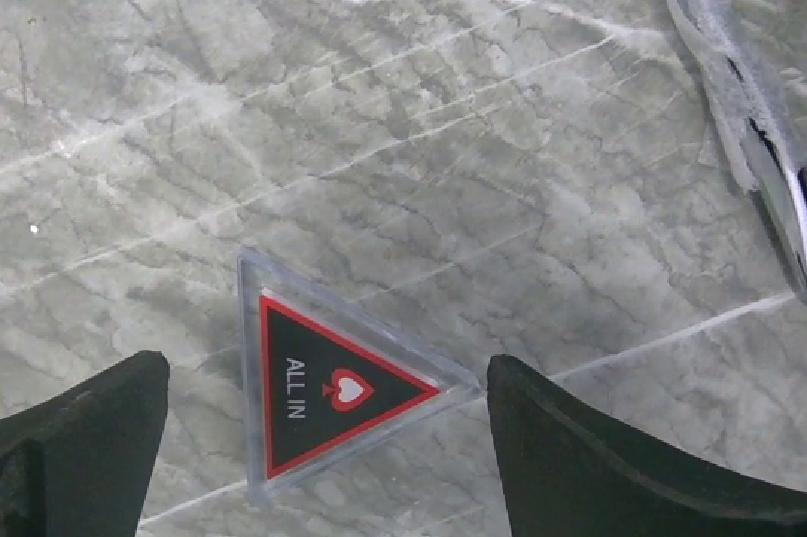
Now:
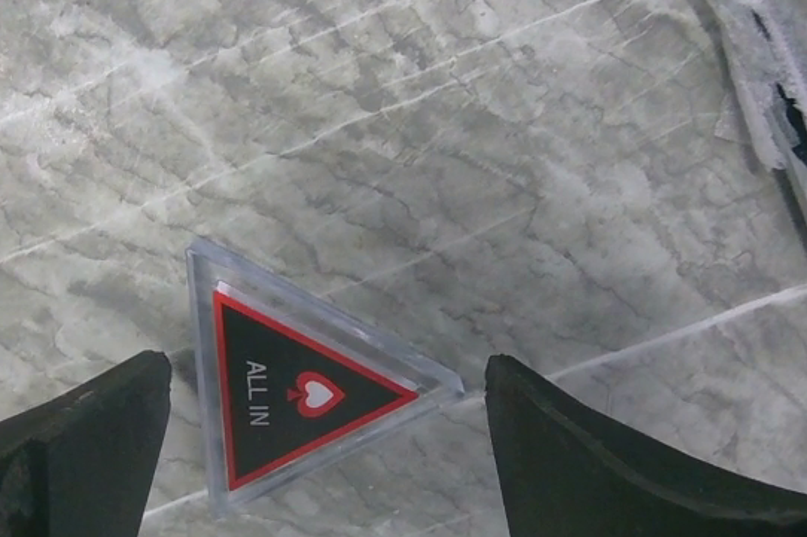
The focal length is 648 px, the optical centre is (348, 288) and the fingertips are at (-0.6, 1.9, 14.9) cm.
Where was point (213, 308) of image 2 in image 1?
[259, 311]
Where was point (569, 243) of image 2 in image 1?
[573, 256]
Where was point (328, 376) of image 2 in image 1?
[359, 373]
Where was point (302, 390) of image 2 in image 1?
[336, 386]
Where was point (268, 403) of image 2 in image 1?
[305, 398]
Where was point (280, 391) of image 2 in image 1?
[316, 387]
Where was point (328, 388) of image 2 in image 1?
[359, 384]
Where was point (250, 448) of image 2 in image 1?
[287, 440]
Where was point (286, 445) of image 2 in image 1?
[318, 438]
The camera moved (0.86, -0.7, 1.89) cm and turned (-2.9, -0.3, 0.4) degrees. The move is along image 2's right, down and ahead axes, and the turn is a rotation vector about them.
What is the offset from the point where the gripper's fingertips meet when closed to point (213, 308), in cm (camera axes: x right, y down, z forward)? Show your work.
Same point in image 1: (259, 311)
Lens distortion: small
Corrected for the turn = (259, 311) rotated by (2.9, 0.3, -0.4) degrees = (263, 279)
Shift in x = 263 - 213 = 50 px
Pixels from centre = 263 - 348 = -85 px
Depth = (focal length × move right - pixels from centre × move ahead) / shift = (648 × 0.86 - (-85) × 1.89) / 50 = (557.28 - (-160.65)) / 50 = 717.93 / 50 = 14.4 cm
Right of the camera = (x - centre x) × depth / focal length = (213 - 348) × 14.4 / 648 = -3.0 cm
Down from the camera = (y - centre y) × depth / focal length = (308 - 288) × 14.4 / 648 = 0.4 cm
From the fingertips = (right, down, depth) - fingertips = (-3.0, 0.4, 14.4) - (-0.6, 1.9, 14.9) = (-2.4, -1.5, -0.5) cm
Between the fingers? maybe
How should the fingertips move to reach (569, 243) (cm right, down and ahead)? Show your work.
Same point in image 1: (573, 256)
Lens distortion: small
Corrected for the turn = (573, 256) rotated by (2.9, 0.3, -0.4) degrees = (577, 221)
Shift in y = 221 - 243 = -22 px
Pixels from centre = 221 - 288 = -67 px
Depth = (focal length × move down - pixels from centre × move ahead) / shift = (648 × (-0.7) - (-67) × 1.89) / (-22) = (-453.6 - (-126.63)) / (-22) = -326.97 / (-22) = 14.9 cm
Right of the camera = (x - centre x) × depth / focal length = (569 - 348) × 14.9 / 648 = 5.1 cm
Down from the camera = (y - centre y) × depth / focal length = (243 - 288) × 14.9 / 648 = -1.0 cm
From the fingertips = (right, down, depth) - fingertips = (5.1, -1.0, 14.9) - (-0.6, 1.9, 14.9) = (5.7, -2.9, 0.0) cm
Between the fingers? no
